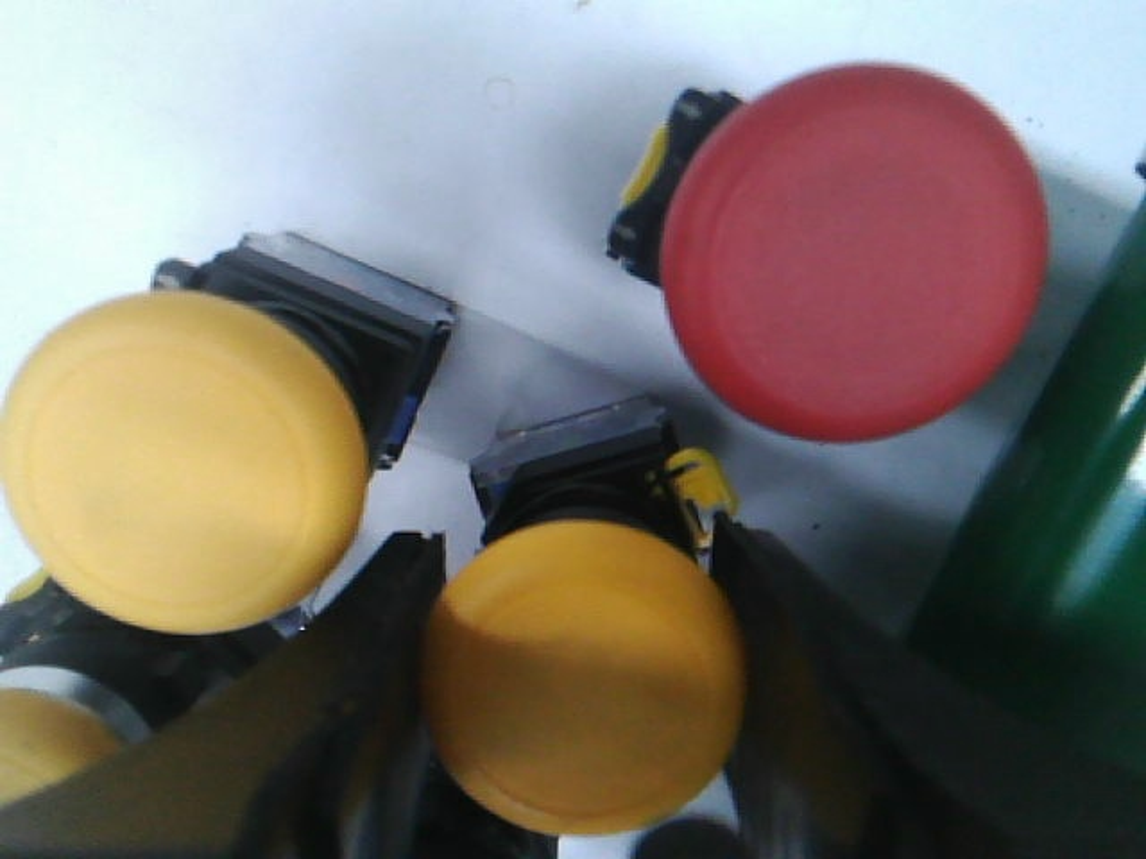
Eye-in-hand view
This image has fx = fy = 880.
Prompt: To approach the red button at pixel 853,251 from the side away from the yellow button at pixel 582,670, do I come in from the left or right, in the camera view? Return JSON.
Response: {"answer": "right"}

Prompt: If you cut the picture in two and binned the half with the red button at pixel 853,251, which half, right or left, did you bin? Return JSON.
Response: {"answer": "right"}

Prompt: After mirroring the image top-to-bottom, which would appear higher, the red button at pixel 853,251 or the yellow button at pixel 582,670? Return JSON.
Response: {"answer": "the yellow button"}

